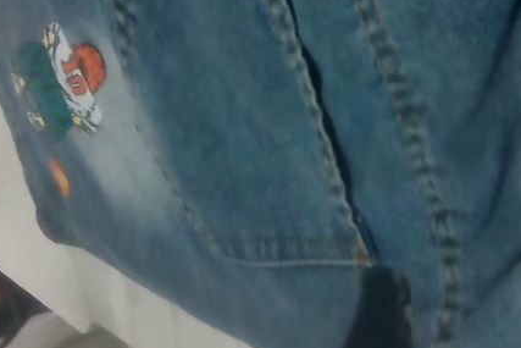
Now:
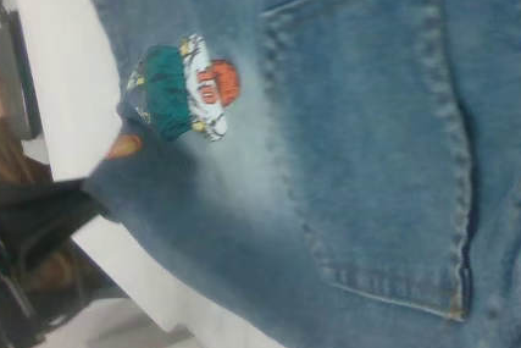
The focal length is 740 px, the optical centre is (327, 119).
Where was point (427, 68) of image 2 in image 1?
[274, 18]
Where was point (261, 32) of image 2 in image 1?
[110, 6]
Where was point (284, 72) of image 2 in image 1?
[138, 46]
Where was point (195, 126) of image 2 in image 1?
[75, 120]
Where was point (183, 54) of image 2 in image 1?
[47, 46]
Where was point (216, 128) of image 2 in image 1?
[92, 119]
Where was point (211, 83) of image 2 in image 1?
[77, 72]
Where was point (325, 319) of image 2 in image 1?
[220, 295]
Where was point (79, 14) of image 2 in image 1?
out of view
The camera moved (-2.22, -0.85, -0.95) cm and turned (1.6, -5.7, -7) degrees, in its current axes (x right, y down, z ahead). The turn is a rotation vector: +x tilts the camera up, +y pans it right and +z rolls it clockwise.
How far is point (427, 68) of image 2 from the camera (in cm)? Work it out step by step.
In image 1: (274, 18)
Lens distortion: small
Without the rotation = (274, 18) rotated by (-1.6, 5.7, 7) degrees = (359, 38)
Parallax in x = 359 - 427 = -68 px
Pixels from centre = 359 - 327 = 32 px
Depth = (focal length * move right - pixels from centre * move ahead) / parallax = (740 * (-2.22) - 32 * (-0.95)) / (-68) = (-1642.8 - (-30.4)) / (-68) = -1612.4 / (-68) = 23.7 cm
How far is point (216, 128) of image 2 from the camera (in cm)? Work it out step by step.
In image 1: (92, 119)
Lens distortion: small
Without the rotation = (92, 119) rotated by (-1.6, 5.7, 7) degrees = (171, 116)
Parallax in x = 171 - 216 = -45 px
Pixels from centre = 171 - 327 = -156 px
Depth = (focal length * move right - pixels from centre * move ahead) / parallax = (740 * (-2.22) - (-156) * (-0.95)) / (-45) = (-1642.8 - 148.2) / (-45) = -1791 / (-45) = 39.8 cm
